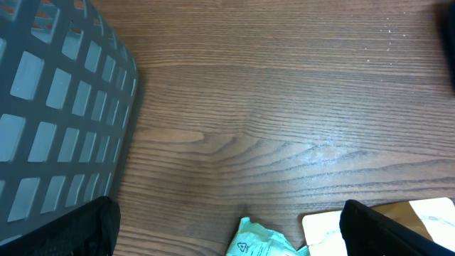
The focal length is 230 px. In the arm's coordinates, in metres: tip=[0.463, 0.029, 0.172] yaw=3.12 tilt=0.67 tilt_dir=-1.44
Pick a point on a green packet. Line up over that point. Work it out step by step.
Green packet: at (258, 241)
Where the gripper would land: (245, 188)
Offset right in the picture ~ 0.014 m
Offset up in the picture ~ -0.051 m
Picture right, in the arm's axes = (cos(yaw), sin(yaw)) = (cos(3.12), sin(3.12)) = (-1.000, 0.022)
Picture up, in the arm's axes = (-sin(yaw), cos(yaw)) = (-0.022, -1.000)
Move = offset right * picture right + offset up * picture up = 0.014 * (-1.000, 0.022) + (-0.051) * (-0.022, -1.000) = (-0.013, 0.051) m
Target = tip + move = (0.463, 0.029) + (-0.013, 0.051) = (0.450, 0.080) m
Distance to move = sqrt((-0.013)**2 + 0.051**2) = 0.053 m
Lined up before moving (within 0.02 m)? 0.053 >= 0.02, so no
